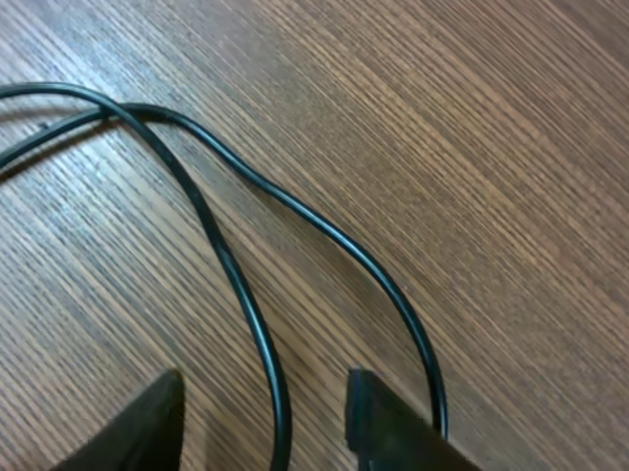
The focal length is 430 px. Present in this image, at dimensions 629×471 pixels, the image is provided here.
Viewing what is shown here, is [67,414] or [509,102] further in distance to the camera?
[509,102]

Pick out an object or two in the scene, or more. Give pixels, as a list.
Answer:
- cable [211, 224]

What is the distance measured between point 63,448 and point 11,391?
0.021 m

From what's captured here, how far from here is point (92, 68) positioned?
12.8cm

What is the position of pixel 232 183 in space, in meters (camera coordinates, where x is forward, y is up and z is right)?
(0.128, 0.016, -0.025)

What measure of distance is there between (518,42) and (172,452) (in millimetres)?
168

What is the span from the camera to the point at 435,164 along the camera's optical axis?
14.1 centimetres

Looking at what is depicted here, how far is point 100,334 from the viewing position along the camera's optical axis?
11.3cm

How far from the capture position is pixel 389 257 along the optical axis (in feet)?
0.433

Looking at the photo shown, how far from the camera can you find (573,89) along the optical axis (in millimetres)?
157

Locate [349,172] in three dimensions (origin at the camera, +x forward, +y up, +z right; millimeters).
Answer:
(136, 20, 11)

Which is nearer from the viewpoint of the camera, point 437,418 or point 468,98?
point 437,418

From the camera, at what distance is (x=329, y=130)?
0.452ft

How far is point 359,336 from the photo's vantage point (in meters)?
0.125

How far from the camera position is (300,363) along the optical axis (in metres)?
0.121

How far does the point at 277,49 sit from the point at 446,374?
11.5 centimetres

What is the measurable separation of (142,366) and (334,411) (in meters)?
0.055

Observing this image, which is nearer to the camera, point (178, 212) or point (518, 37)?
point (178, 212)
